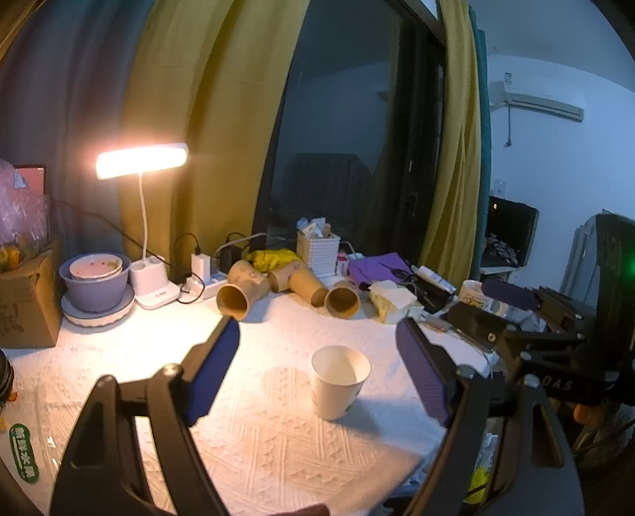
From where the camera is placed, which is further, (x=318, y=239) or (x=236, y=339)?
(x=318, y=239)

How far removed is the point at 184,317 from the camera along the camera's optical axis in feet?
1.403

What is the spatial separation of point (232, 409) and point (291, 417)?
76 millimetres

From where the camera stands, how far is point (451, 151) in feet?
3.385

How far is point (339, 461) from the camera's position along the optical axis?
210 millimetres

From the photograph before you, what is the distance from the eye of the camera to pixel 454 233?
1135 millimetres

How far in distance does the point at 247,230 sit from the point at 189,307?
266mm

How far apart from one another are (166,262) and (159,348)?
222 millimetres

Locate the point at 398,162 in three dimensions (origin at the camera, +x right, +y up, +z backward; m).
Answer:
(0.435, 0.512, -1.214)

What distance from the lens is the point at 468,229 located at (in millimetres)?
1120

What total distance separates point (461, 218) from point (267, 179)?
3.262 ft

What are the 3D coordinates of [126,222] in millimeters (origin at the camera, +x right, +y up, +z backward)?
(-403, 75, -408)

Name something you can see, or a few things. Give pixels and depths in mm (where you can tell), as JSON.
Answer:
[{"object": "white paper cup", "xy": [338, 382]}, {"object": "white textured cloth", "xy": [277, 441], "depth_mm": 229}]

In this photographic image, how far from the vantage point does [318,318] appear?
517 mm

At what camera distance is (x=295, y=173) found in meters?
0.770

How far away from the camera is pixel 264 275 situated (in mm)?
614

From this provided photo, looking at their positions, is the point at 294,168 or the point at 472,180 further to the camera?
the point at 472,180

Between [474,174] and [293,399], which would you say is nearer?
[293,399]
